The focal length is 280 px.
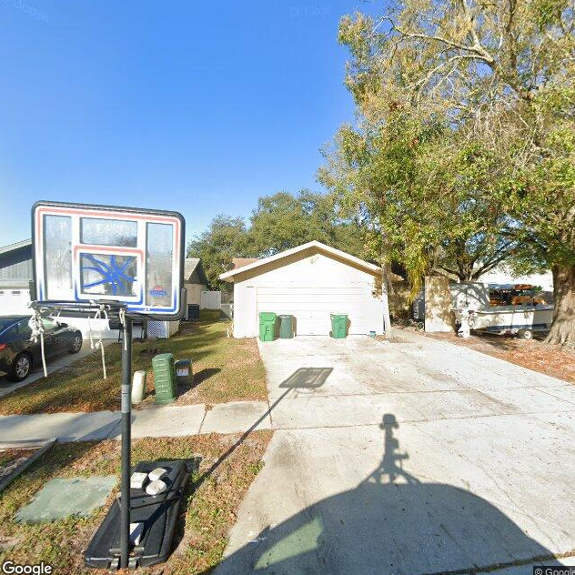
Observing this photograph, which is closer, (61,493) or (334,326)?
(61,493)

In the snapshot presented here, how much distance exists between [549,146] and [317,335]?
9.29m

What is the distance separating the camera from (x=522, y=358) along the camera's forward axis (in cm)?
840

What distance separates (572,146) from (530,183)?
96cm

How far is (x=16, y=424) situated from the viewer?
15.0 ft

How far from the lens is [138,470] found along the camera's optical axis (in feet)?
10.2

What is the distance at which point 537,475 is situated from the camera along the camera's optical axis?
10.9 feet

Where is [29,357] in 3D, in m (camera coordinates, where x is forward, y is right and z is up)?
(6.91, -6.42, -1.74)

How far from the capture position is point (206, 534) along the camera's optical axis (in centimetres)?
255

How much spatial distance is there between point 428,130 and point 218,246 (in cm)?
2807

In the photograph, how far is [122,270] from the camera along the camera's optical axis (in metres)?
2.36

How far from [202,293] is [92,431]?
850 inches

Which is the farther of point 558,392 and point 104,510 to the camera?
point 558,392

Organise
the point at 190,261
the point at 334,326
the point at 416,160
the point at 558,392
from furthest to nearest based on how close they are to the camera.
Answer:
the point at 190,261, the point at 334,326, the point at 416,160, the point at 558,392

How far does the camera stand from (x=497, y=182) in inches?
281

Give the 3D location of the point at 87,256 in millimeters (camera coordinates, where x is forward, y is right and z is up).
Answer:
(2326, -1670, 262)

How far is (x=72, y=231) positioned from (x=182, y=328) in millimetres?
13566

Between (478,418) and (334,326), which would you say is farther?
(334,326)

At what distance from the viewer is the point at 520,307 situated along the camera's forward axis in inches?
477

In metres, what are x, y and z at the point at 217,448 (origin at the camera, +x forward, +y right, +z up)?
(3.84, -0.96, -2.24)

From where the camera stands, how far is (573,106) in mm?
6698

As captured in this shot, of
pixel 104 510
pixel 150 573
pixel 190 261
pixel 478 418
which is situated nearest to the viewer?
pixel 150 573

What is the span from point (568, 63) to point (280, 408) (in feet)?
35.6
